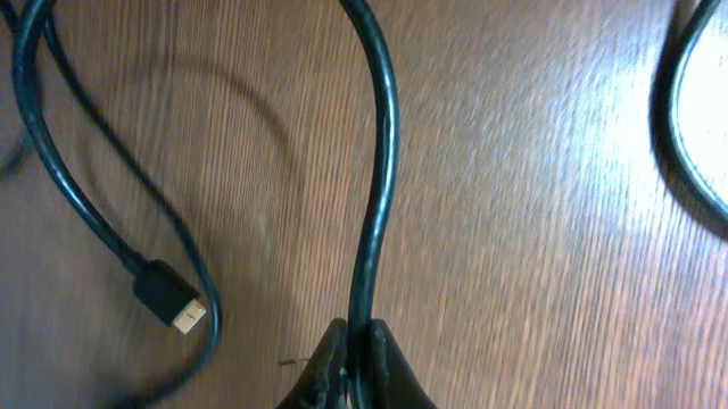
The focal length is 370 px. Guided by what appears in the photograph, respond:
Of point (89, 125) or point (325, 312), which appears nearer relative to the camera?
point (325, 312)

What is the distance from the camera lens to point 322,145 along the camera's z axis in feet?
0.590

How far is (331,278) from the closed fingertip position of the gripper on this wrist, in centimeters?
8.6

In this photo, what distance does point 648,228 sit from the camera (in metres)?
0.149

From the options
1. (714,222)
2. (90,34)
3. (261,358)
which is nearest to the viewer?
(714,222)

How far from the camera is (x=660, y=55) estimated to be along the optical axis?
0.147m

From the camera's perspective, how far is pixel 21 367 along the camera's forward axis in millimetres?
228

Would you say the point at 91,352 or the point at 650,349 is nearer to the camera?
the point at 650,349

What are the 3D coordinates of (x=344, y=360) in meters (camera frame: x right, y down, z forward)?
(-0.003, 0.030, 0.070)

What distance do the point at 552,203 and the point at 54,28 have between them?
290 mm

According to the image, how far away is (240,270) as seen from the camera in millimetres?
191

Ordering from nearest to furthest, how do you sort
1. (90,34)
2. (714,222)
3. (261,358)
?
(714,222), (261,358), (90,34)

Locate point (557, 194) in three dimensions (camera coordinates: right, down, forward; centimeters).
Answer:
(8.4, -0.4, 15.6)

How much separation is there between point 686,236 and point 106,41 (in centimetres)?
30.2

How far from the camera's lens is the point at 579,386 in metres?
0.155

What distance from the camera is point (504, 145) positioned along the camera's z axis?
0.161m

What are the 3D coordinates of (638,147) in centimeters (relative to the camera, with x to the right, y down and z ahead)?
(11.3, -2.3, 14.9)

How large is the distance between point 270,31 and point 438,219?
0.125 meters

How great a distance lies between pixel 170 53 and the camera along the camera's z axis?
19.9 cm

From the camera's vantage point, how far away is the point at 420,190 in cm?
16.9

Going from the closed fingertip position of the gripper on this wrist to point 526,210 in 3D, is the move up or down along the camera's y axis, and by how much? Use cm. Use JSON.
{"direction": "up", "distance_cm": 3.2}

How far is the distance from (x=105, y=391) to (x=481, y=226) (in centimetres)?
23.1

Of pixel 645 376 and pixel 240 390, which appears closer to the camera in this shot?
pixel 645 376

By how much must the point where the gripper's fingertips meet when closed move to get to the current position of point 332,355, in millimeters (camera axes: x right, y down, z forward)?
(-5, -6, -24)

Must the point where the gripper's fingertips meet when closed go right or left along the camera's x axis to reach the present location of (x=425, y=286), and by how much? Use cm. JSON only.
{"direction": "right", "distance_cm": 3.0}

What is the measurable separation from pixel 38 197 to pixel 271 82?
16.6 cm

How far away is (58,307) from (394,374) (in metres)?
0.246
